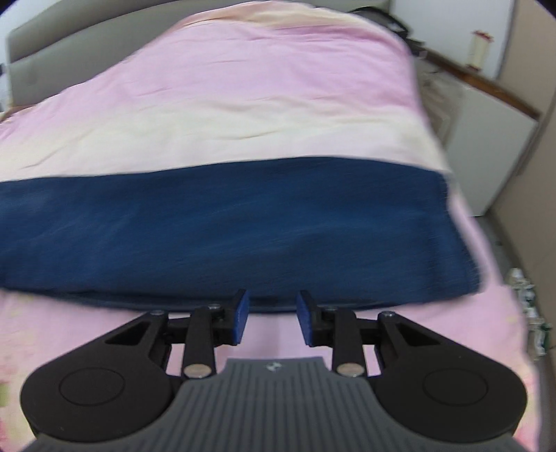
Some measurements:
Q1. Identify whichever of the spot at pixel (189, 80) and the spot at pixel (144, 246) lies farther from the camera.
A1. spot at pixel (189, 80)

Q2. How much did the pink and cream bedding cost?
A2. The photo can't show what the bedding cost.

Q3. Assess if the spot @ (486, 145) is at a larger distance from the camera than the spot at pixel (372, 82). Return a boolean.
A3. True

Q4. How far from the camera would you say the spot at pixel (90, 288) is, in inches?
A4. 8.1

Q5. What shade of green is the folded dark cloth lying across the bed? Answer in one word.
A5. Navy

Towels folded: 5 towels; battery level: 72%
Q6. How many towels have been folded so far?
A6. 5 towels have been folded so far.

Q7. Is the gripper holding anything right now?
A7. No, its two fingers are open with nothing between them.

